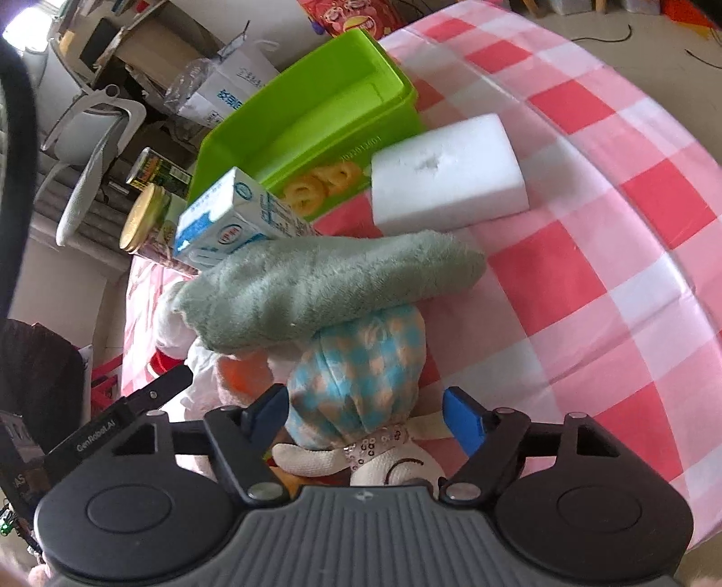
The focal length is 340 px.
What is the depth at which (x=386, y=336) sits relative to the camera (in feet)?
0.55

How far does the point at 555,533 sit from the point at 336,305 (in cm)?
13.7

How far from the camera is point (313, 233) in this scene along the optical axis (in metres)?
0.25

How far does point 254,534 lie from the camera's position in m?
0.04

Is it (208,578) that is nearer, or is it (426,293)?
(208,578)

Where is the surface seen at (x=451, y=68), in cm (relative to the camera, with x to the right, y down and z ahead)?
(9.0, -25.0, 27.0)

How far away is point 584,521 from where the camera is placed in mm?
40

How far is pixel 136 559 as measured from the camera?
0.03 m

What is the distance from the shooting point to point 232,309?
16.5 centimetres

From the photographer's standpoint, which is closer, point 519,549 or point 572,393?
point 519,549

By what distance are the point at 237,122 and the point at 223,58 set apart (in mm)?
869

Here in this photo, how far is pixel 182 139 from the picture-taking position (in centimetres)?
119.5

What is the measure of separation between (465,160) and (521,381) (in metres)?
0.14

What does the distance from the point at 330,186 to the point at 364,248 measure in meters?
0.10

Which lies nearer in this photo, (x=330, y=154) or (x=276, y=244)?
(x=276, y=244)

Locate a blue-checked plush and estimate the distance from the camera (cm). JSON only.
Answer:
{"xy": [361, 366], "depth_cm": 15.9}

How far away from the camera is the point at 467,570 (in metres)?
0.04

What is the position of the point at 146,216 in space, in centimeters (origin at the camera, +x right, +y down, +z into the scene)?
(-22.8, -10.1, 28.8)
